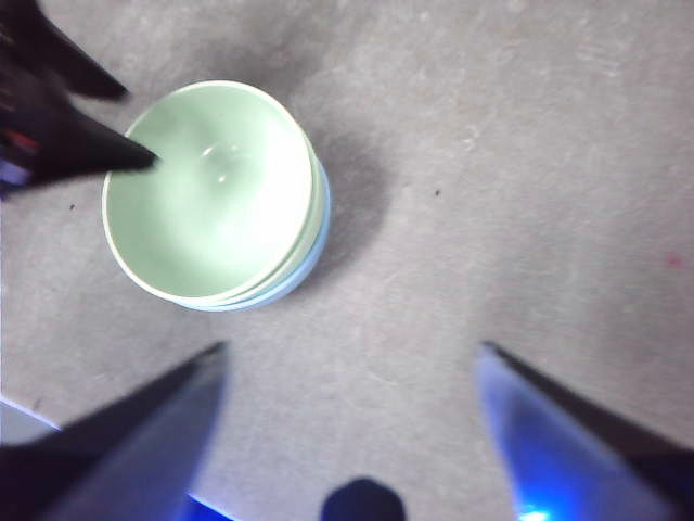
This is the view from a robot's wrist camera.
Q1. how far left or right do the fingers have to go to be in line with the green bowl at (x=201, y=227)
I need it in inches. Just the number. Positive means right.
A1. -4.4

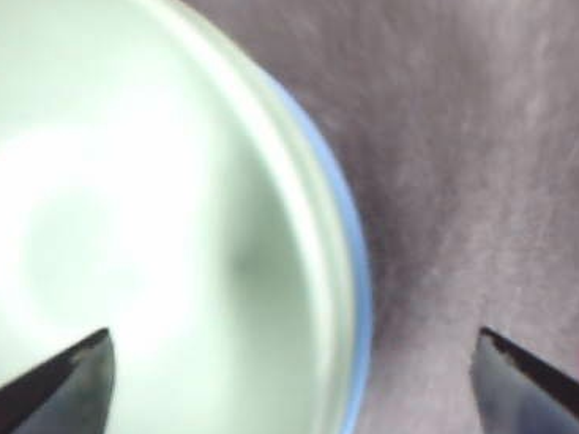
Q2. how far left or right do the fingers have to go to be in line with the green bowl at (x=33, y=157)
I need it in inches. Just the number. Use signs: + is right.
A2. -2.9

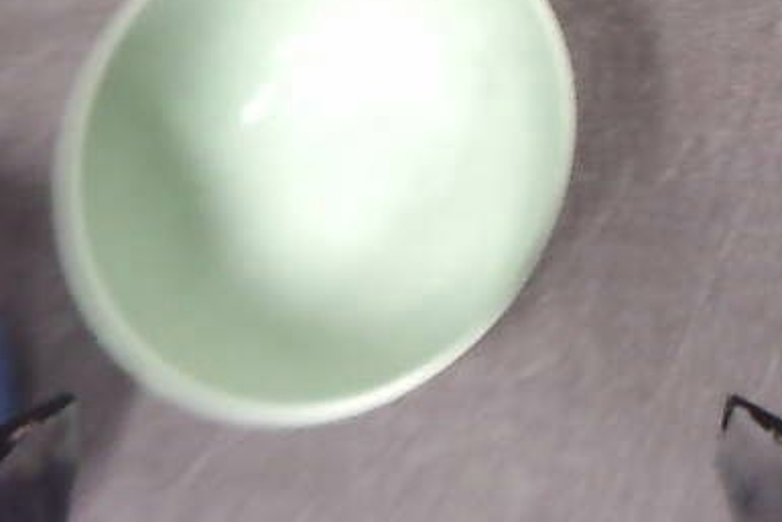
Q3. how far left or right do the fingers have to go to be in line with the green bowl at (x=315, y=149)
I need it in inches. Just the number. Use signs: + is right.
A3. -1.1

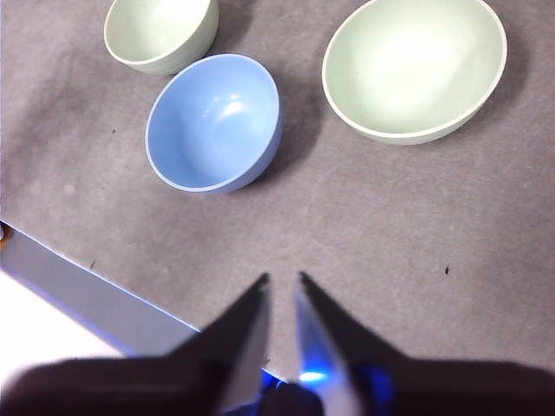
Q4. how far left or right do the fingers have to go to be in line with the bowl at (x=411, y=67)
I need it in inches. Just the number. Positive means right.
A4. 4.6

